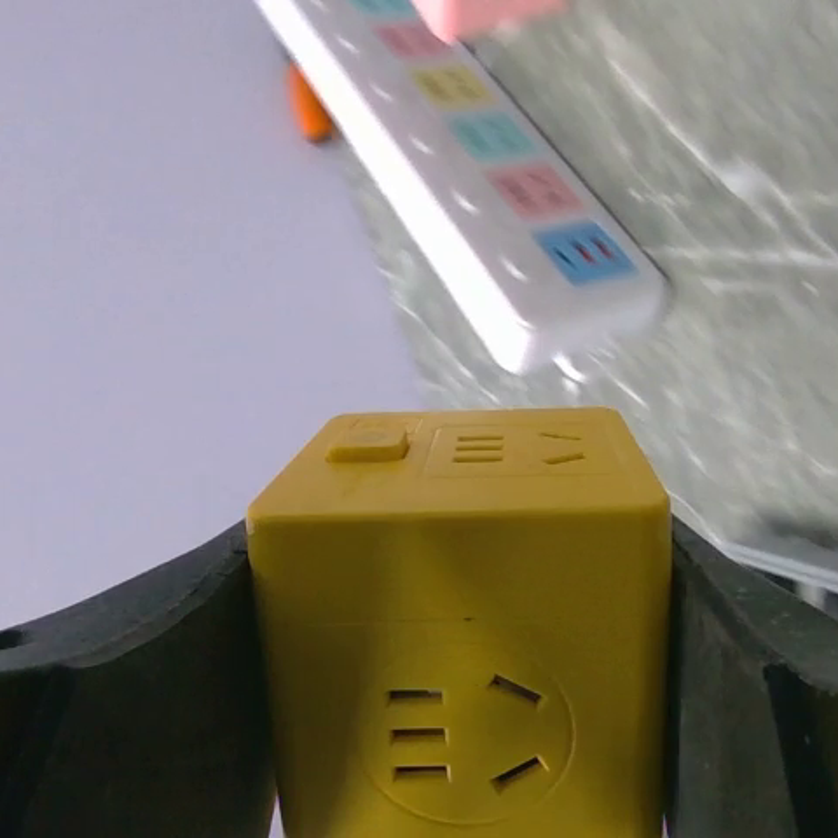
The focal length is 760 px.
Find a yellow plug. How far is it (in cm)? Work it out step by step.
Pixel: (460, 533)
Edge pixels: (262, 623), (666, 623)
Size in the image = 666 − 262 = 404 px
Physical size ≈ 5.5 cm
Depth = focal length × physical size ÷ size in the image = 760 × 5.5 ÷ 404 = 10.3 cm
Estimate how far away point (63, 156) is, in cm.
56.6
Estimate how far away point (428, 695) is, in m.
0.105
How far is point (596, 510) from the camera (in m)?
0.100
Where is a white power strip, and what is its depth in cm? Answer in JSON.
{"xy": [557, 287], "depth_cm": 30.2}
